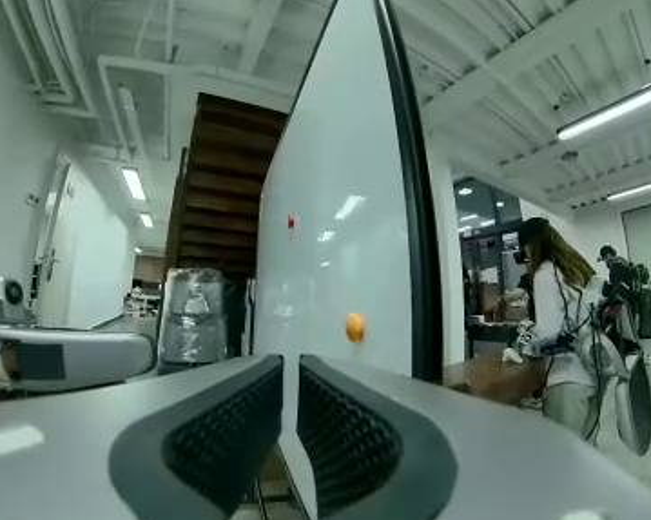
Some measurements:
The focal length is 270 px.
In this image, the depth of pixel 171,122 is roughly 2.07 metres.
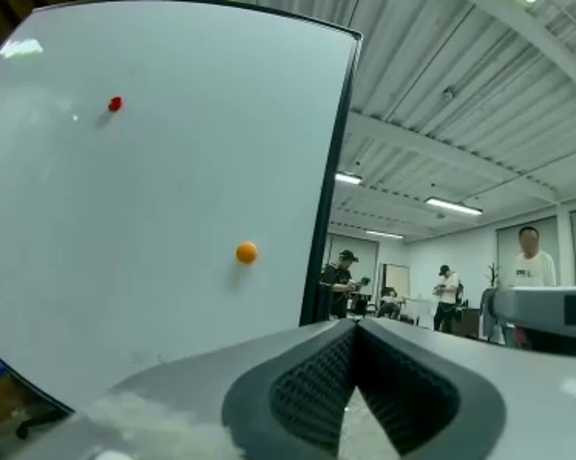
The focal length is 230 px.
In this image, the depth of pixel 436,36 is roughly 1.07 metres.
